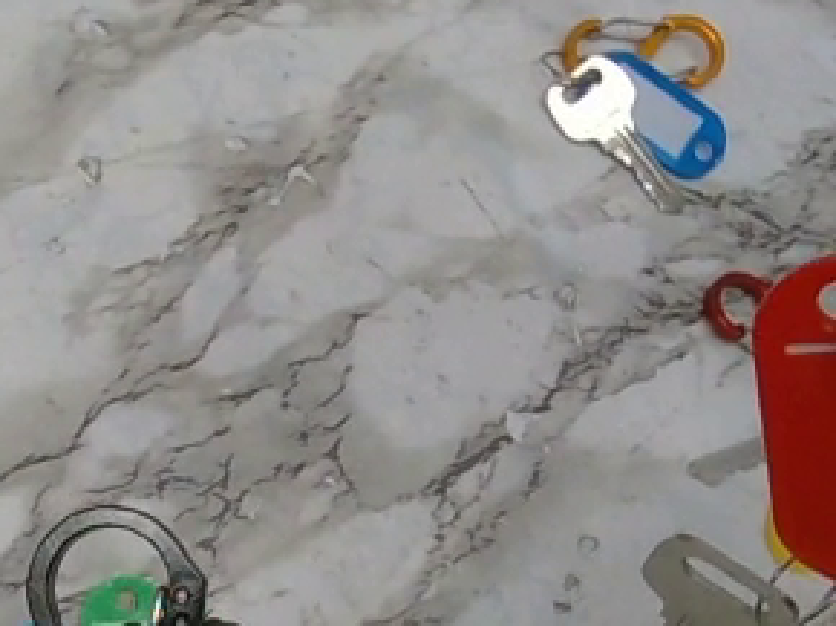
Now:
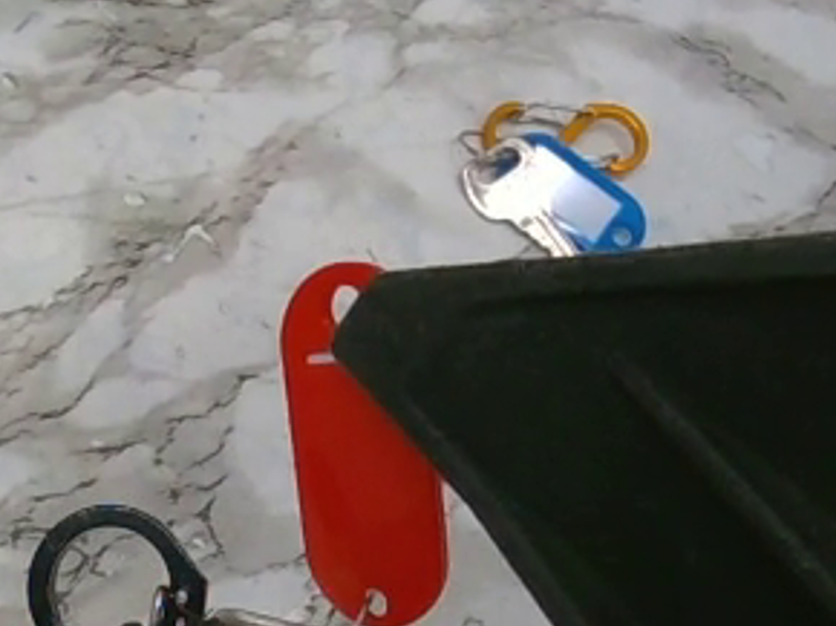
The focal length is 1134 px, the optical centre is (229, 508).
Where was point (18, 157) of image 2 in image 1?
[119, 107]
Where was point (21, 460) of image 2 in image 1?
[157, 412]
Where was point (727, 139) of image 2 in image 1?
[796, 43]
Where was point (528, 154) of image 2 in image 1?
[610, 73]
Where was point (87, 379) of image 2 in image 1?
[211, 328]
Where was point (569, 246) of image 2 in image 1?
[652, 164]
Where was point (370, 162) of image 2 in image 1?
[457, 90]
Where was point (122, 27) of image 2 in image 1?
out of view
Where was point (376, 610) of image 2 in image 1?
moved
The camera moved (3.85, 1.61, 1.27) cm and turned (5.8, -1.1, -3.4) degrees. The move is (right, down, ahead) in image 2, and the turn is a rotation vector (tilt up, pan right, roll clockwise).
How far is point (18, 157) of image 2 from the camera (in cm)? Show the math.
Match in image 1: (119, 107)
Lens distortion: small
Without the rotation = (119, 107) rotated by (-5.8, 1.1, 3.4) degrees = (164, 228)
Parallax in x = 164 - 18 = 146 px
Pixels from centre = 164 - 229 = -65 px
Depth = (focal length * move right - pixels from centre * move ahead) / parallax = (1134 * 3.85 - (-65) * 1.27) / 146 = (4365.9 - (-82.55)) / 146 = 4448.45 / 146 = 30.5 cm
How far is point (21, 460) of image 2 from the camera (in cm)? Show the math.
Match in image 1: (157, 412)
Lens distortion: small
Without the rotation = (157, 412) rotated by (-5.8, 1.1, 3.4) degrees = (181, 524)
Parallax in x = 181 - 21 = 160 px
Pixels from centre = 181 - 229 = -48 px
Depth = (focal length * move right - pixels from centre * move ahead) / parallax = (1134 * 3.85 - (-48) * 1.27) / 160 = (4365.9 - (-60.96)) / 160 = 4426.86 / 160 = 27.7 cm
